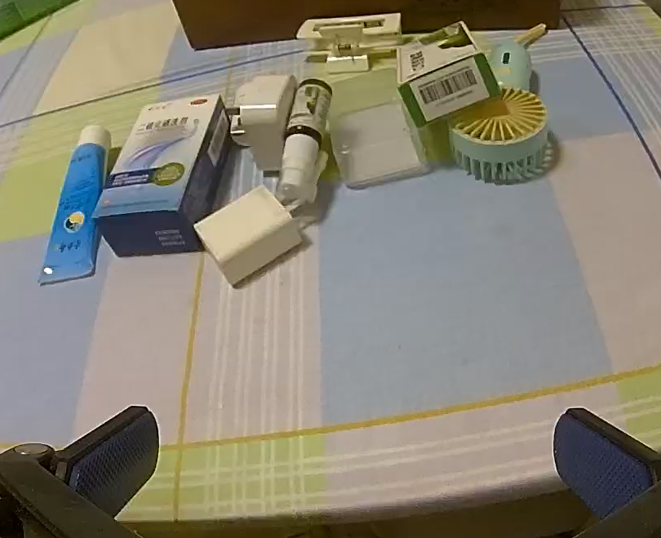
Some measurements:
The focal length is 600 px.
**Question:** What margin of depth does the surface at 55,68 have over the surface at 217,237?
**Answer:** about 21.6 centimeters

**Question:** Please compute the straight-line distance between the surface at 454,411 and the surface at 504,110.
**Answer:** about 18.3 centimeters

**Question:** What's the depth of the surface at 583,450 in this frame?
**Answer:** about 10.7 centimeters

